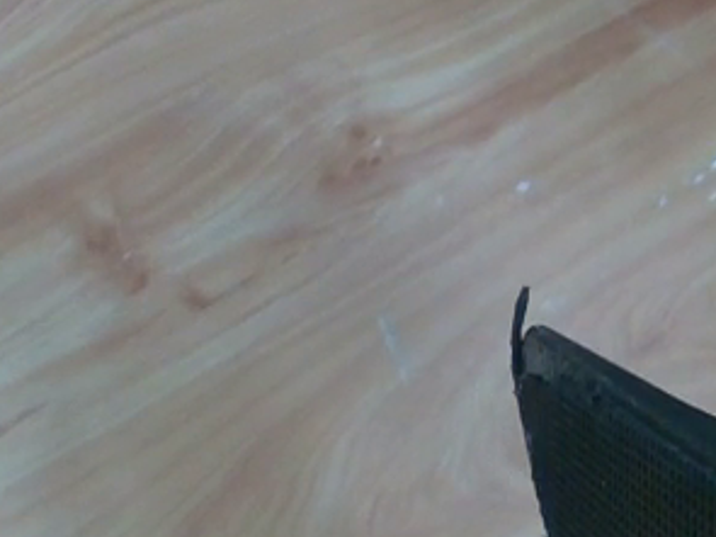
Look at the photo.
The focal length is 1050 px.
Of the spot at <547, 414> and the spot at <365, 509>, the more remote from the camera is the spot at <365, 509>.
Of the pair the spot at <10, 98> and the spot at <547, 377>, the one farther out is the spot at <10, 98>.
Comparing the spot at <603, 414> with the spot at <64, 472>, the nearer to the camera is the spot at <603, 414>.
